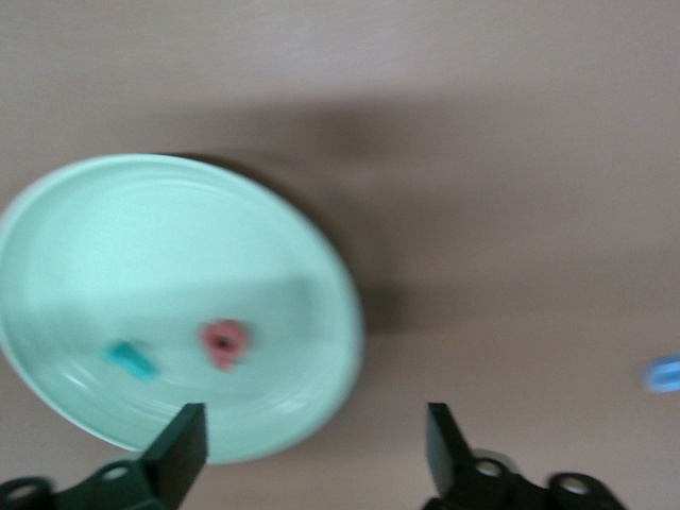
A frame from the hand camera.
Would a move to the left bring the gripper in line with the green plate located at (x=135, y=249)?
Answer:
Yep.
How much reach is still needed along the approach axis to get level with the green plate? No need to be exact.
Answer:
3 in.
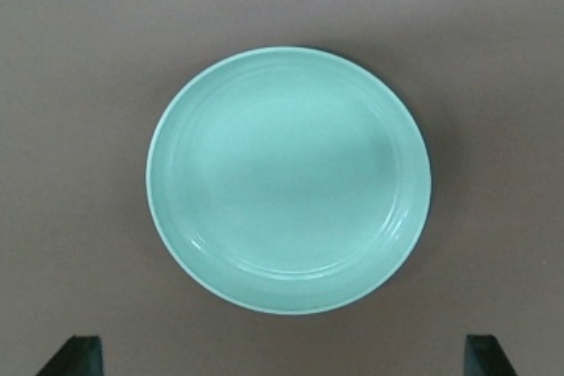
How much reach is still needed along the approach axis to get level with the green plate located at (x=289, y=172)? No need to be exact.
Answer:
11 in.
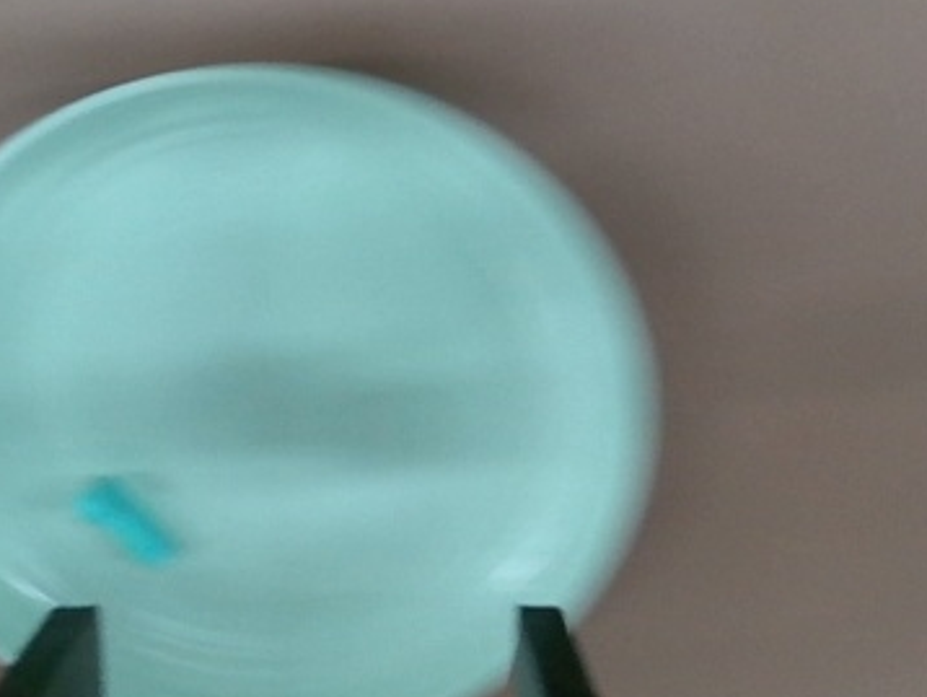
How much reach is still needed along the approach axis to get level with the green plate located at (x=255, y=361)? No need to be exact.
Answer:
5 in.
